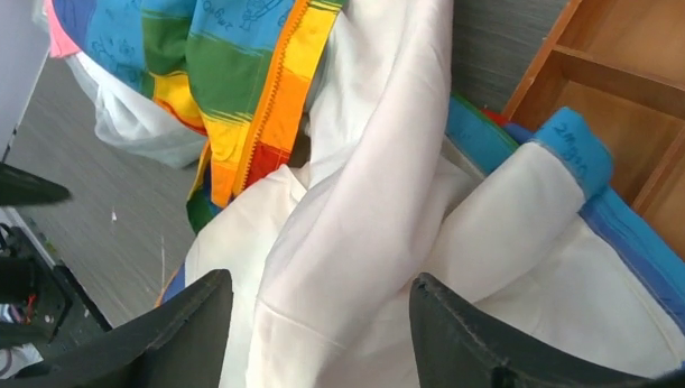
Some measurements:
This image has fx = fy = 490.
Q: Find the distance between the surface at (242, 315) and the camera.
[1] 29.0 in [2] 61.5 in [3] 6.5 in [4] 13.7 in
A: [4] 13.7 in
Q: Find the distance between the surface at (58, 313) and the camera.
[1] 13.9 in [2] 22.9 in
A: [2] 22.9 in
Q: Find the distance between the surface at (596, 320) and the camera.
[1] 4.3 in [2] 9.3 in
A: [2] 9.3 in
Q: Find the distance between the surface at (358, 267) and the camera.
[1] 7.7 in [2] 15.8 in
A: [1] 7.7 in
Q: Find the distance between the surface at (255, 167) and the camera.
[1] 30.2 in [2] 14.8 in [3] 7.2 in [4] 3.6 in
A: [2] 14.8 in
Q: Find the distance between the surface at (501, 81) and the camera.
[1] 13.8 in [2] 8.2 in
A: [1] 13.8 in
